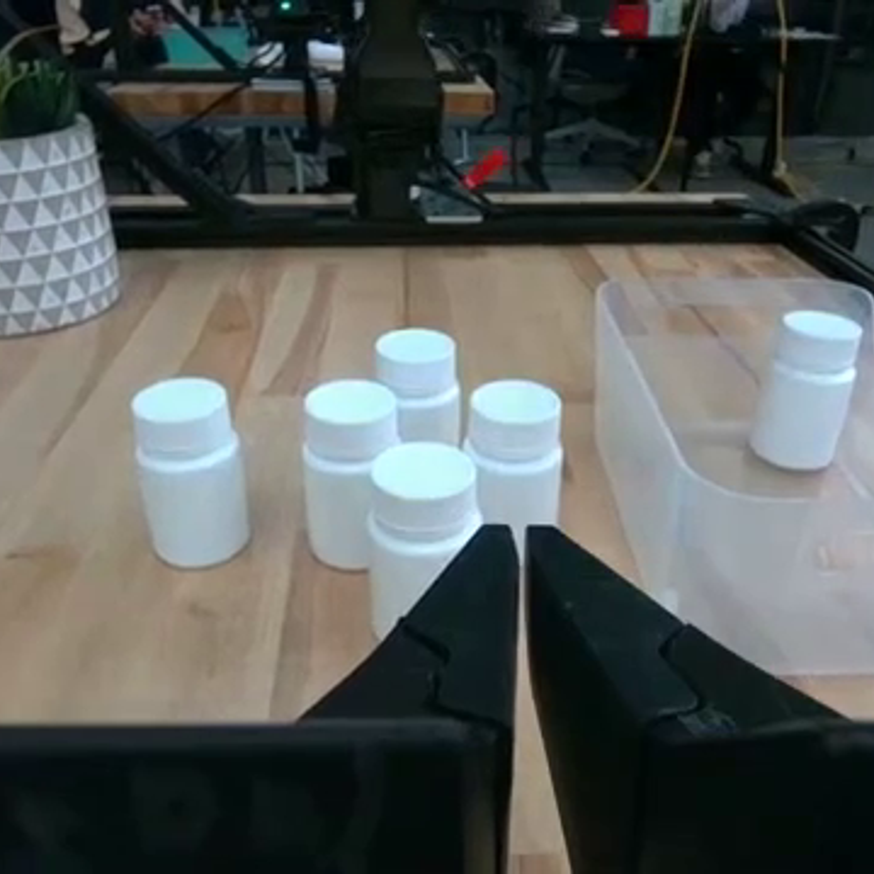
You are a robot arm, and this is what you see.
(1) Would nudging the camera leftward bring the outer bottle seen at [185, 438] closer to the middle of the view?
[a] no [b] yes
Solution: b
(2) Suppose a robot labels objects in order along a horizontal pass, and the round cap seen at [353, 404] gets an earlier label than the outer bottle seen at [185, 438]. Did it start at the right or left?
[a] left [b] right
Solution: b
